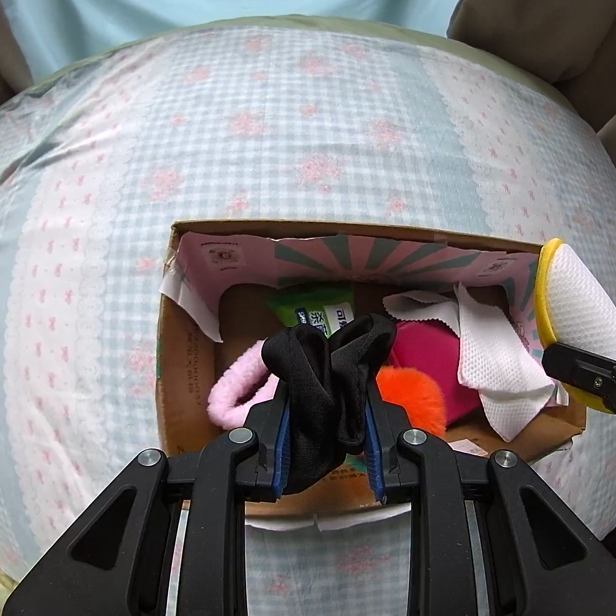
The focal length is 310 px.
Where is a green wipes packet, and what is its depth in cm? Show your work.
Pixel: (321, 306)
Edges: (272, 310), (352, 310)
Apparent size = 352 − 272 = 80 px
Physical size ≈ 6.2 cm
Depth = focal length × physical size / apparent size = 310 × 6.2 / 80 = 24.0 cm
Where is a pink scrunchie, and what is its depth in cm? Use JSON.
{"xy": [247, 371], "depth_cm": 20.0}
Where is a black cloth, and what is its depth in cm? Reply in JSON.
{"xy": [326, 375], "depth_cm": 9.4}
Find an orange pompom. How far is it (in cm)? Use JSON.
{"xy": [408, 389], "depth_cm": 19.6}
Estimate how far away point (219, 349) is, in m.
0.24
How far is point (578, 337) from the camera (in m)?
0.11
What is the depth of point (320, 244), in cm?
20.0
